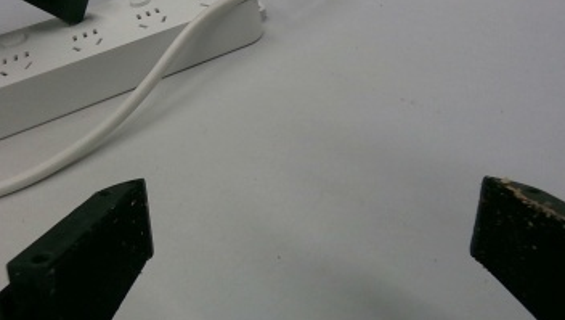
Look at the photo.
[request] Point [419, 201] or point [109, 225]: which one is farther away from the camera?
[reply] Probably point [419, 201].
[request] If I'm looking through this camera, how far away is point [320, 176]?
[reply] Around 16.8 cm.
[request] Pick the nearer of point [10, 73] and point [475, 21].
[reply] Point [10, 73] is closer.
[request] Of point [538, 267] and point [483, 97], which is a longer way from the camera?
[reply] Point [483, 97] is deeper.
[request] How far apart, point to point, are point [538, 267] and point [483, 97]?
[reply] ~14.6 cm
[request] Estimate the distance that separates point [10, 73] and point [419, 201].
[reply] My estimate is 22.9 cm.
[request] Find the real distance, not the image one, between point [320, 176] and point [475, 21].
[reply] About 17.0 cm apart.
